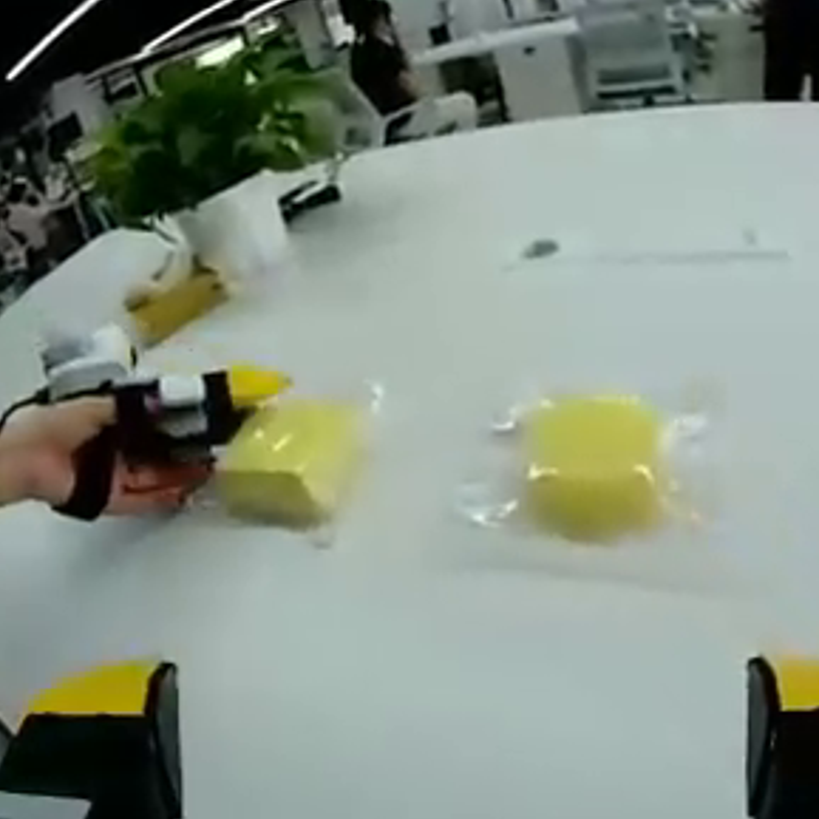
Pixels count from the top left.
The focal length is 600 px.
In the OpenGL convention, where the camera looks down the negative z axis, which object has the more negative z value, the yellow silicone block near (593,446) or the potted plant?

The potted plant

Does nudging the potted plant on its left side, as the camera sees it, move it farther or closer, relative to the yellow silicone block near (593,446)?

Closer

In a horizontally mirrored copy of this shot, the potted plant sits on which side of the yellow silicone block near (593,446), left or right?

Right

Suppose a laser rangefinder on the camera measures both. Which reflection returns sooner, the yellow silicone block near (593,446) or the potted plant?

The yellow silicone block

